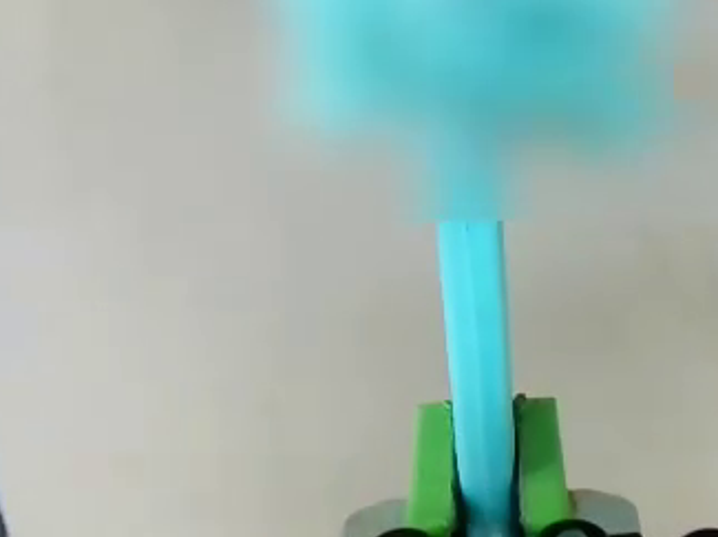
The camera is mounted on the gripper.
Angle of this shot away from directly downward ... 25°
